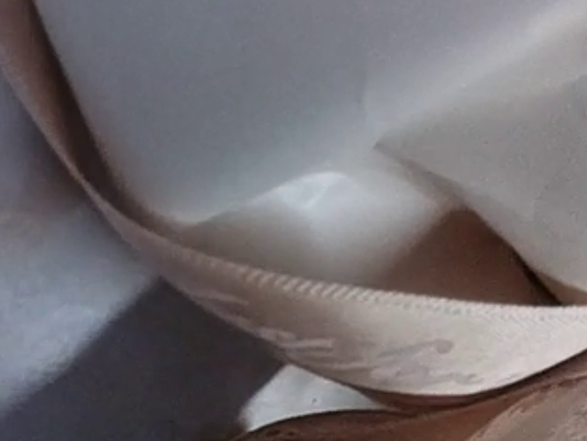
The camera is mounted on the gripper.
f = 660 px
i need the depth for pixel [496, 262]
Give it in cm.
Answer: Somewhere near 7.8 cm.
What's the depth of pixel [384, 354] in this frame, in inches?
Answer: Pixel [384, 354] sits about 2.9 in away.
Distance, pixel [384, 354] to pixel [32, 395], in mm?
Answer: approx 47 mm
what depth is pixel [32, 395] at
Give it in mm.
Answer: The camera is 83 mm from pixel [32, 395].
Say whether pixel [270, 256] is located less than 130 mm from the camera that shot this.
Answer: yes
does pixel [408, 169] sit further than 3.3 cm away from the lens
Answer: yes
